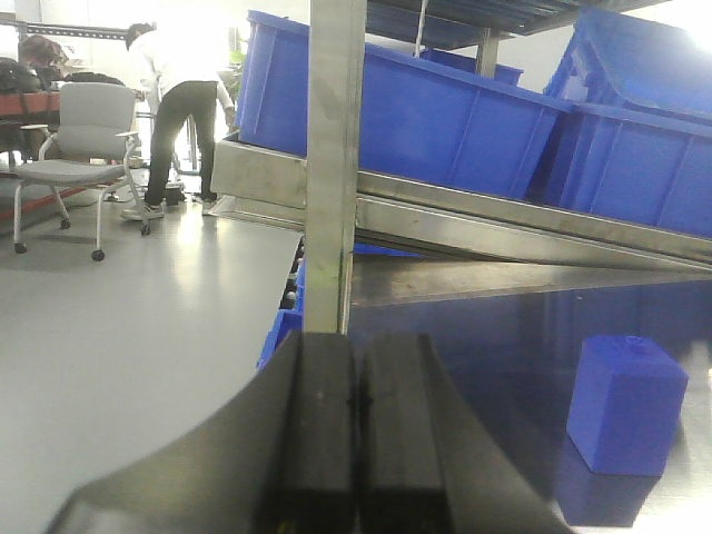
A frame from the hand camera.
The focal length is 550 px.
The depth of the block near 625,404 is 0.31 m.
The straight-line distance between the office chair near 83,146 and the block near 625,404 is 2.87 m.
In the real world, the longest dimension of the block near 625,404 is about 0.08 m.
